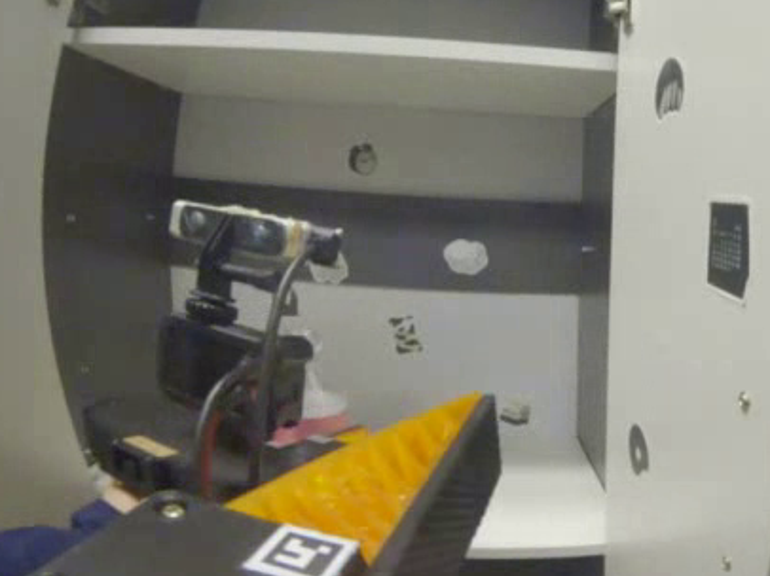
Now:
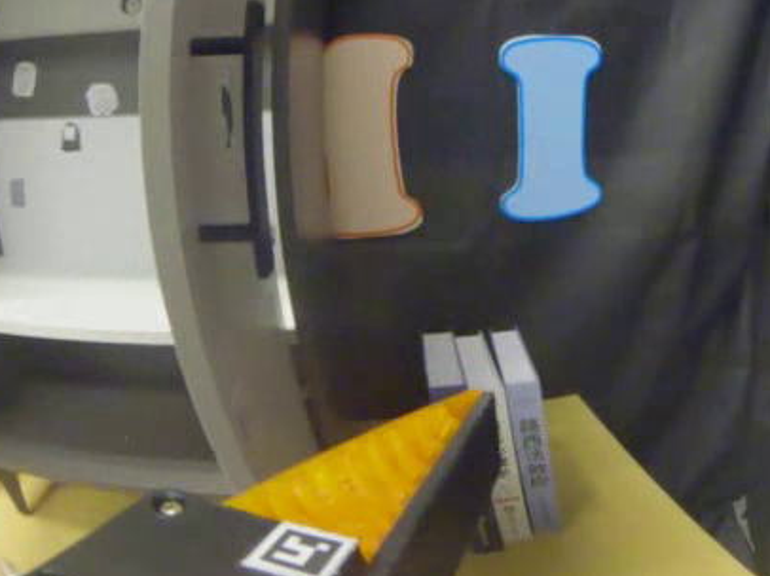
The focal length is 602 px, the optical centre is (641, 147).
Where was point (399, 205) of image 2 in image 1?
hidden
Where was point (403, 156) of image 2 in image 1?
hidden
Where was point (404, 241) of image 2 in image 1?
hidden
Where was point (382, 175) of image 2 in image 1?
hidden
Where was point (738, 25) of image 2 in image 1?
out of view
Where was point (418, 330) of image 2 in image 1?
hidden
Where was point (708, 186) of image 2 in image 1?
out of view
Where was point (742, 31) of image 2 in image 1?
out of view
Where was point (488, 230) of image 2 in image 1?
hidden
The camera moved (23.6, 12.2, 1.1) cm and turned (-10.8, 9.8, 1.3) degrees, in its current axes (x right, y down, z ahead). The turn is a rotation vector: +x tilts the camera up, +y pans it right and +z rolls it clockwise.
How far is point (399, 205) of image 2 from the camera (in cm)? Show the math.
In image 1: hidden, so can't triangulate
Depth: about 81.1 cm
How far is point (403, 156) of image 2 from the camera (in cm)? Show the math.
In image 1: hidden, so can't triangulate
Depth: about 81.4 cm
